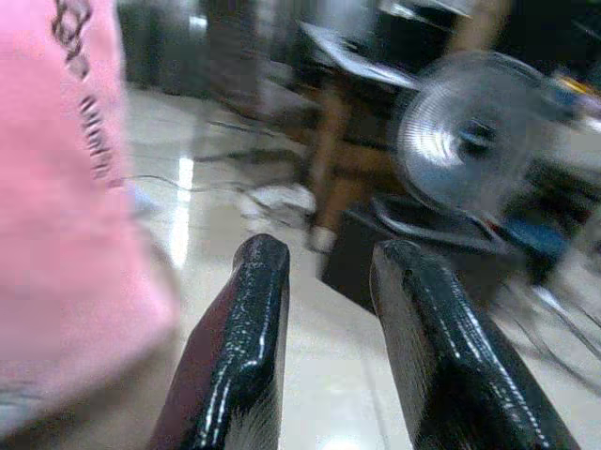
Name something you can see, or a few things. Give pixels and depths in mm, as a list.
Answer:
- fan [465, 141]: 1025 mm

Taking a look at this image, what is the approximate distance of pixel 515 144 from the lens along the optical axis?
3.293 ft

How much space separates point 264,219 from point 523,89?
93.3 centimetres

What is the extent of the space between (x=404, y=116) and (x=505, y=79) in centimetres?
26.6

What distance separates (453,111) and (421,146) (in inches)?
4.83

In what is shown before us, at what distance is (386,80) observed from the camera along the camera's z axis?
3.654 feet

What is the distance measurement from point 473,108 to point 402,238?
1.301ft

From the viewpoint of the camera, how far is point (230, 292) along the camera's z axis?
0.233 feet

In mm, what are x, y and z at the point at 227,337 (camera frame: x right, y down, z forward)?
(-11, 18, 60)

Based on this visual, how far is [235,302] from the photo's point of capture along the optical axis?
0.07 meters

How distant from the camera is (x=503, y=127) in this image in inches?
39.43

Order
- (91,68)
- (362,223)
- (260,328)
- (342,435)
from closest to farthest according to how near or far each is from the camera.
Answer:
(260,328) → (91,68) → (342,435) → (362,223)

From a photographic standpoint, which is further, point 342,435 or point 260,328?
point 342,435

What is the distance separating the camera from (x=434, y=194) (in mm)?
1082

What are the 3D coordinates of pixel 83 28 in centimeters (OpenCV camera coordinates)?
(-14.0, -12.5, 24.5)

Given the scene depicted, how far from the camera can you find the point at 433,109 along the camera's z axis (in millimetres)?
1031

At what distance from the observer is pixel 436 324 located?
6.4cm

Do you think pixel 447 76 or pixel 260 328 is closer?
pixel 260 328
